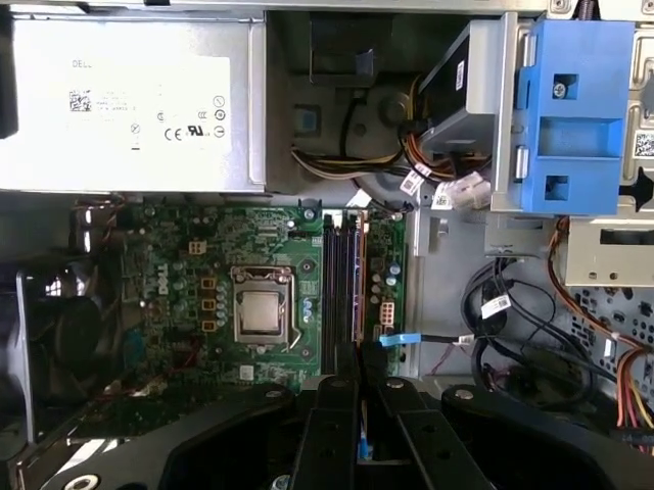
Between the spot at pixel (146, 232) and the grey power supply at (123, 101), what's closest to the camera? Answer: The grey power supply at (123, 101).
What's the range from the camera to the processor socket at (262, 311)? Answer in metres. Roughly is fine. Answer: 0.34 m.
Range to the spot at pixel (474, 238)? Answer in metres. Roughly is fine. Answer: 0.35 m.
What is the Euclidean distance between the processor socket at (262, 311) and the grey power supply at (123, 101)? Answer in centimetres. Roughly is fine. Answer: 20 cm.
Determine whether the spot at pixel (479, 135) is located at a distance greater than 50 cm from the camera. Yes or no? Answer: No.
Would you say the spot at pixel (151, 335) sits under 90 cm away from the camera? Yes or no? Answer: Yes.
